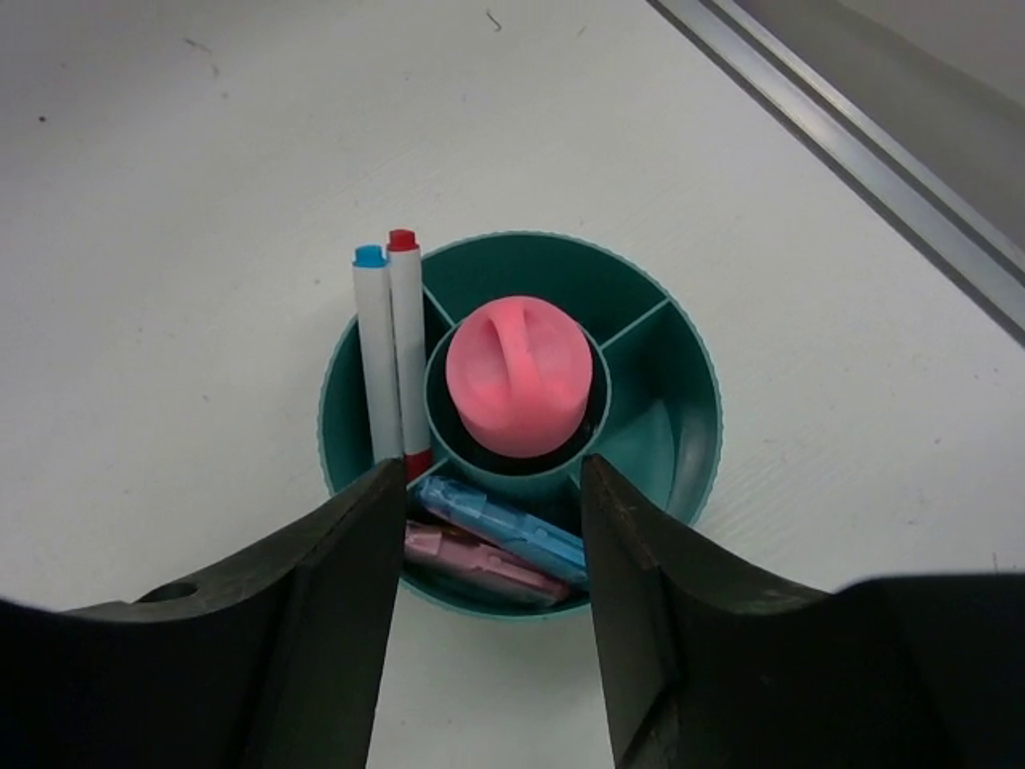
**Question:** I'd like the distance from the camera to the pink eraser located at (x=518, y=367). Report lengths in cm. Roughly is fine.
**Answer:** That's 17 centimeters.

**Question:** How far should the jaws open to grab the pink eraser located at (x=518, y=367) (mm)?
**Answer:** Just about 41 millimeters.

